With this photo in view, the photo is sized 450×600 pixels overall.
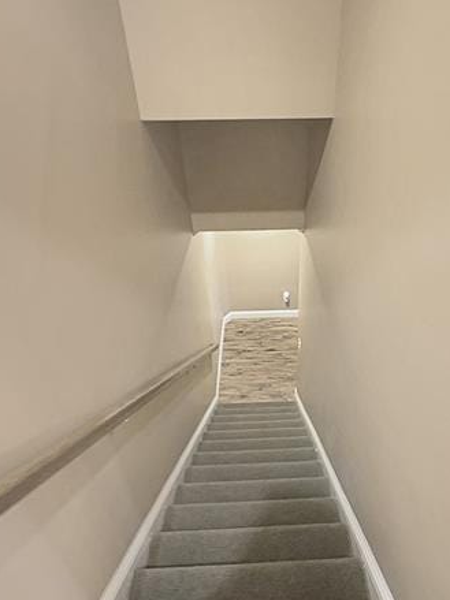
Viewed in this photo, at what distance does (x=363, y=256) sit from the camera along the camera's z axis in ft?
5.26

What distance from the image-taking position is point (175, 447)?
2.58 metres

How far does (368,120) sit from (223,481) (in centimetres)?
196

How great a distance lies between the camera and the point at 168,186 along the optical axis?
2875 mm

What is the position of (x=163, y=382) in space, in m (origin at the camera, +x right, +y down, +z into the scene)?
(-0.28, 0.39, 2.04)

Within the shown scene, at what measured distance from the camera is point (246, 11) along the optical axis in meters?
2.09

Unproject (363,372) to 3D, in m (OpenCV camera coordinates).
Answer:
(0.54, 0.29, 1.61)

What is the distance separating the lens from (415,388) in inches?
40.1

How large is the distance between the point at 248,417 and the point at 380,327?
130 inches

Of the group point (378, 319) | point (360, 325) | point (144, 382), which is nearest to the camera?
point (378, 319)

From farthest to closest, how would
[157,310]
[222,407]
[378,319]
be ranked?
[222,407] → [157,310] → [378,319]

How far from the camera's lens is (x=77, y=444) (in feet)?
3.41

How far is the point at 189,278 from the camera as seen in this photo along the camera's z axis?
3577 mm

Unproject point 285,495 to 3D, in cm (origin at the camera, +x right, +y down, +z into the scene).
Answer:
(32, 101, 212)

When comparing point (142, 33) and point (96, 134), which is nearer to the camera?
point (96, 134)

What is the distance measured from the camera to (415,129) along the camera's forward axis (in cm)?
102

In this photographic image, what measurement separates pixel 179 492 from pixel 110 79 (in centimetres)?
199

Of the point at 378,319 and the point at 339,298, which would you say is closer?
the point at 378,319

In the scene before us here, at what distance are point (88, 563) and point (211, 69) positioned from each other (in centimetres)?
223

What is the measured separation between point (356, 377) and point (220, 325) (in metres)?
4.17

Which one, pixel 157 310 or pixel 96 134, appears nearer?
pixel 96 134

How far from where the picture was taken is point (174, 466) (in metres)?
2.45

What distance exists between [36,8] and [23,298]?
75 centimetres
